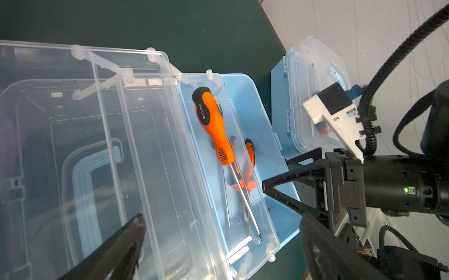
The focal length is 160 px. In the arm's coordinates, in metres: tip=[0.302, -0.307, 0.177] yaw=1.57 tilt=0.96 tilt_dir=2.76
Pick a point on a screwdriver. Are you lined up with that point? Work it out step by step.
Screwdriver: pixel (209, 115)
Going straight down, the gripper lands at: (170, 215)
Gap right in the picture ≈ 0.016 m
Gap up in the picture ≈ 0.112 m
Picture right, in the arm's axes = (cos(yaw), sin(yaw)) = (cos(1.57), sin(1.57)) = (0.001, 1.000)
Picture up, in the arm's axes = (-sin(yaw), cos(yaw)) = (-1.000, 0.001)
Move = gap right · picture right + gap up · picture up = 0.016 · (0.001, 1.000) + 0.112 · (-1.000, 0.001) = (-0.112, 0.016) m
Goal = tip + move = (0.302, -0.307) + (-0.112, 0.016) = (0.190, -0.291) m
Length of the move = √((-0.112)² + 0.016²) = 0.113 m
Lined up (within 0.02 m)? 0.113 ≥ 0.02, so no
